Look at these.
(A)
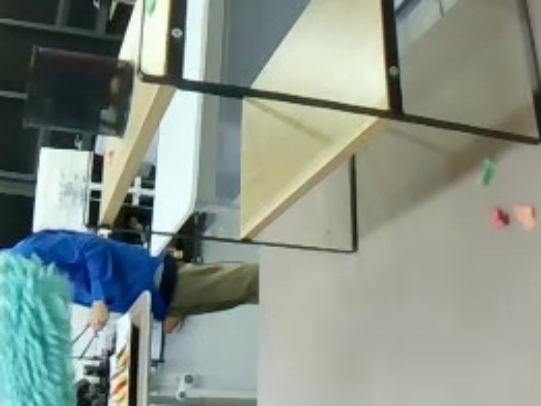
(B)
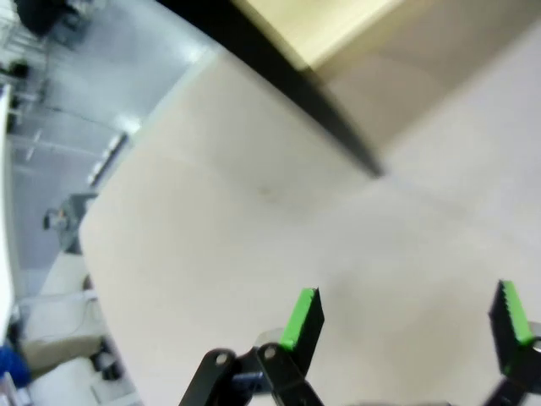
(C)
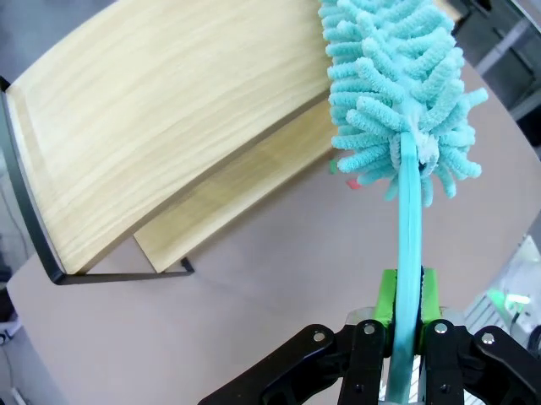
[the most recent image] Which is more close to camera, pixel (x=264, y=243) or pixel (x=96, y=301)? pixel (x=96, y=301)
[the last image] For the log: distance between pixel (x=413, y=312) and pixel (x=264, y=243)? approximately 0.414 meters
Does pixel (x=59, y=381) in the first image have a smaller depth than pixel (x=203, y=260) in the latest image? no
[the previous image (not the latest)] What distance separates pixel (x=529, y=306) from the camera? approximately 0.178 meters
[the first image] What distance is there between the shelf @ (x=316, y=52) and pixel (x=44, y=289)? approximately 0.367 meters
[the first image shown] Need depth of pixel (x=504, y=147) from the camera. approximately 0.687 meters
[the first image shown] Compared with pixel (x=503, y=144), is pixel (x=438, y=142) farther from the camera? yes
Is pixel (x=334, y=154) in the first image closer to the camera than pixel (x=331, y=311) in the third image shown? no
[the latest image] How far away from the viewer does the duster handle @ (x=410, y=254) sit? approximately 0.124 meters
